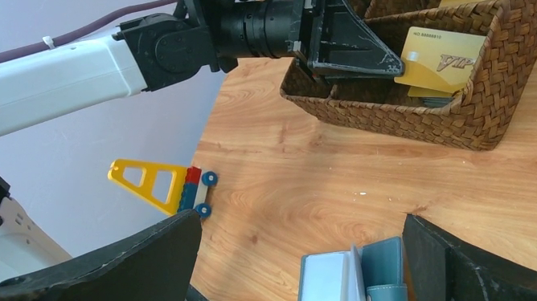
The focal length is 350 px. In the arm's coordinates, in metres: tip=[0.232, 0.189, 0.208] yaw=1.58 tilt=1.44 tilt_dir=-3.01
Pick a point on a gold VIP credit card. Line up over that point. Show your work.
Gold VIP credit card: pixel (439, 55)
Where the gripper would land: (478, 287)
Offset right in the image ~ 0.034 m (as if seen from straight overhead; perspective puts the point's pixel left of the landing spot)
Offset up in the image ~ 0.185 m
Image right, in the arm's axes = (cos(yaw), sin(yaw)) = (cos(1.58), sin(1.58)) = (-0.009, 1.000)
Image up, in the arm's axes = (-sin(yaw), cos(yaw)) = (-1.000, -0.009)
Move = offset right * image right + offset up * image up = 0.034 * (-0.009, 1.000) + 0.185 * (-1.000, -0.009) = (-0.185, 0.032) m
New position = tip + move = (0.232, 0.189) + (-0.185, 0.032) = (0.047, 0.221) m
Length of the move = sqrt((-0.185)**2 + 0.032**2) = 0.188 m
Lined up before the move (within 0.02 m)? 0.188 >= 0.02, so no
